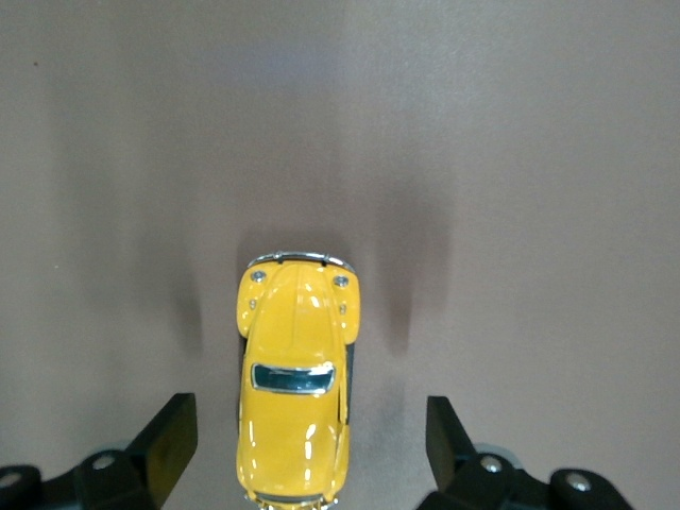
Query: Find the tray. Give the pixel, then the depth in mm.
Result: Tray not visible.
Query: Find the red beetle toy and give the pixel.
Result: Not in frame.
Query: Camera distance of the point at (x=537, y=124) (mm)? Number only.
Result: 162
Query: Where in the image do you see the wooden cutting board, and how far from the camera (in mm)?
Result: Not in view.
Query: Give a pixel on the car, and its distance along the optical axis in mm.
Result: (x=294, y=376), 138 mm
